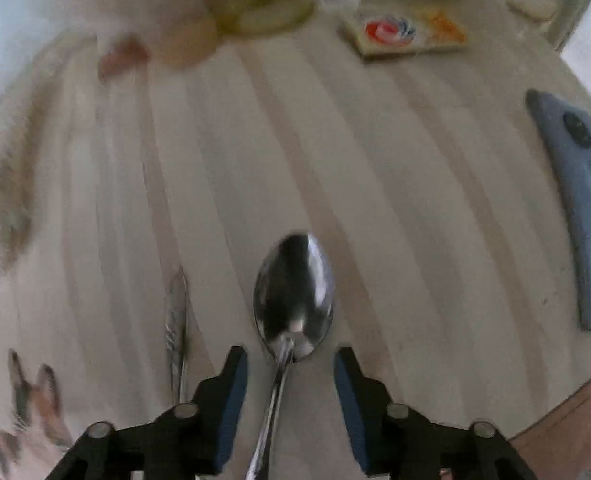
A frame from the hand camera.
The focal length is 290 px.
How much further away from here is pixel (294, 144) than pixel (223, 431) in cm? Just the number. 8.4
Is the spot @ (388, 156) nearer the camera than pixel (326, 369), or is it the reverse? pixel (326, 369)
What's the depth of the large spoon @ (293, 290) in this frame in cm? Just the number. 12.8
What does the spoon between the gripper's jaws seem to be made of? The spoon seems to be made of shiny metal.
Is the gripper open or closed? Open
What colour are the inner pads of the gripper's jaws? The inner pads of the gripper's jaws are blue.
